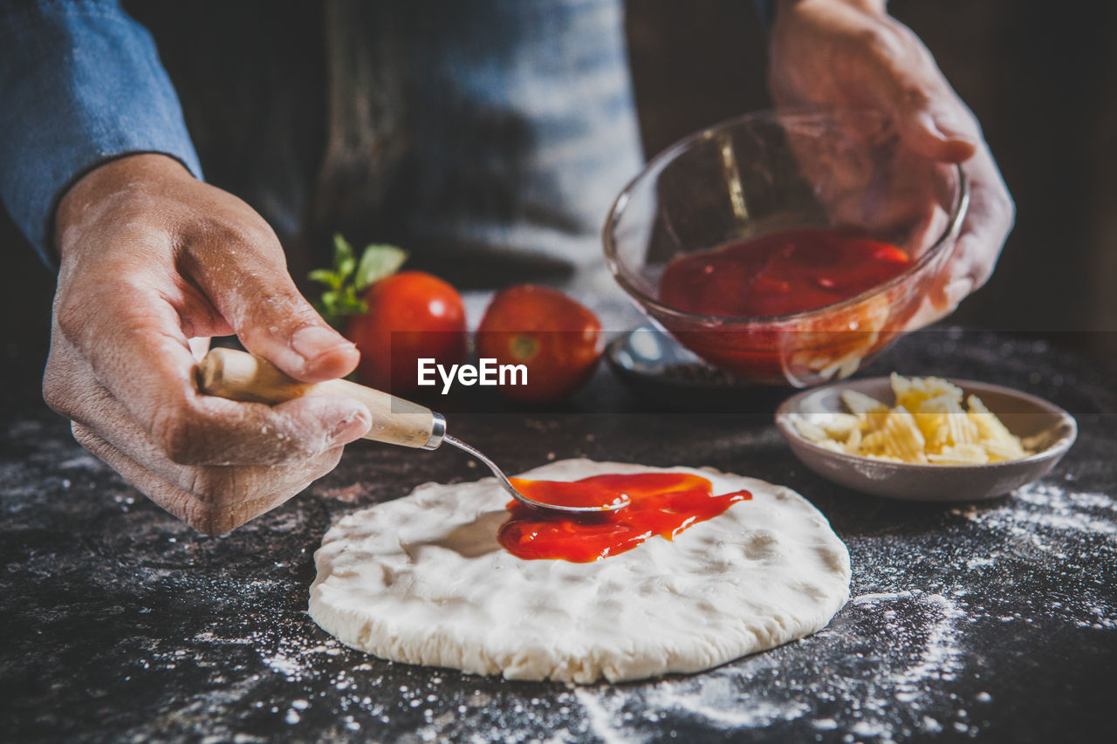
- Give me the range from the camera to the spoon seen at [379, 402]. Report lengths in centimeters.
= 46.1
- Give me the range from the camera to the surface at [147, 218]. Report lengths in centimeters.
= 49.0
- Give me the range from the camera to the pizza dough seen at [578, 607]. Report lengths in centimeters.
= 45.1
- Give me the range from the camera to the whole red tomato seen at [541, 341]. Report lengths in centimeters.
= 67.9
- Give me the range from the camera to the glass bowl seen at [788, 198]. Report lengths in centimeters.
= 64.4
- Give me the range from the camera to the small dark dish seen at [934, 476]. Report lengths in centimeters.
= 51.9
